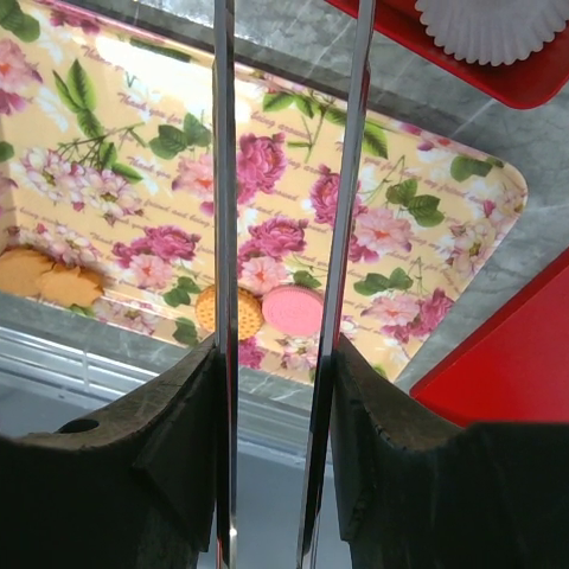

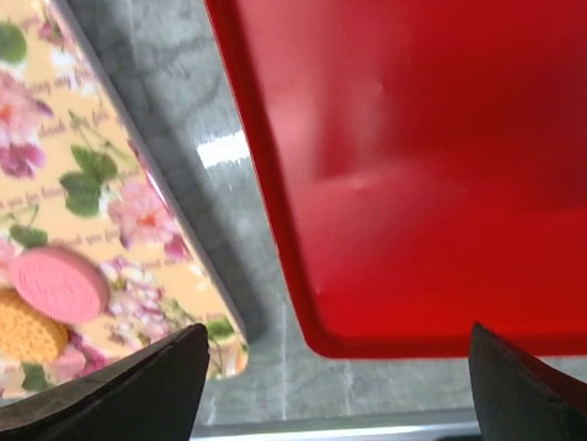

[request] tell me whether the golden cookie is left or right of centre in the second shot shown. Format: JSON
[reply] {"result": "left"}
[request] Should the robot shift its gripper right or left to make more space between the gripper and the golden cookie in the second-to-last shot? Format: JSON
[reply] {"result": "right"}
